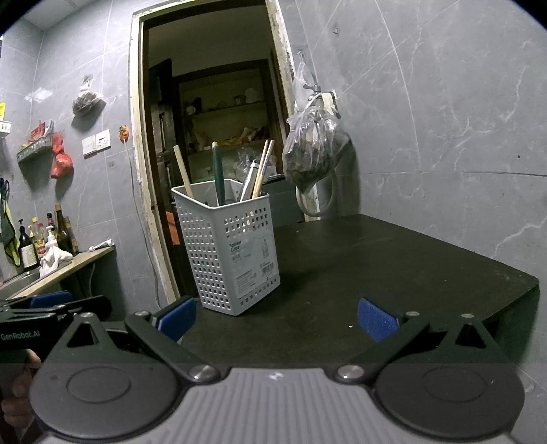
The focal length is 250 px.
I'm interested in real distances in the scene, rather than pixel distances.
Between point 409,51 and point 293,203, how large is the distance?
44.61 inches

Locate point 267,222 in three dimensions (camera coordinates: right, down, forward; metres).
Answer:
(-0.013, -0.021, 0.359)

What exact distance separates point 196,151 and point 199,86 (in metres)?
0.68

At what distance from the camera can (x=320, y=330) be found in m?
0.26

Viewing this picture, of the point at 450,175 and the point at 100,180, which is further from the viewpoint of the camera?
the point at 100,180

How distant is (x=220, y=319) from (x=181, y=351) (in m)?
0.26

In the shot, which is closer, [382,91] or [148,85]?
[382,91]

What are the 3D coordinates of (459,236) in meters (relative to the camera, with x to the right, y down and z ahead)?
(0.351, -0.003, 0.395)

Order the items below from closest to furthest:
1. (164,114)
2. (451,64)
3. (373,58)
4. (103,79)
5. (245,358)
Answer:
1. (245,358)
2. (451,64)
3. (373,58)
4. (103,79)
5. (164,114)

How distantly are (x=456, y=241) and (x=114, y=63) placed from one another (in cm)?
153.0

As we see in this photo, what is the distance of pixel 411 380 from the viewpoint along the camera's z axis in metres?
0.04

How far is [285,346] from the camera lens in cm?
24.2

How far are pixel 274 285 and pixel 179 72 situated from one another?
94.88 inches

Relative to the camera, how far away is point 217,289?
315mm

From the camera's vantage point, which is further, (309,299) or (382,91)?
(382,91)

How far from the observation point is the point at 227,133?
218.3cm

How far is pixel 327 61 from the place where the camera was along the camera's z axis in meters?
0.80

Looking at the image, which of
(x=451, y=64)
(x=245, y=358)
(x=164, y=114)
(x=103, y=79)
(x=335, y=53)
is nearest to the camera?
(x=245, y=358)

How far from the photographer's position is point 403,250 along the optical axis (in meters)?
0.45

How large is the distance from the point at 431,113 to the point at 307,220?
788 millimetres

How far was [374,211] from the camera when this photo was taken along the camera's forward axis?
764 mm

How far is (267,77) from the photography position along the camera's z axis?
2.01m

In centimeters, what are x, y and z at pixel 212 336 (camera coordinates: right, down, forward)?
(-7.5, 11.5, 27.4)
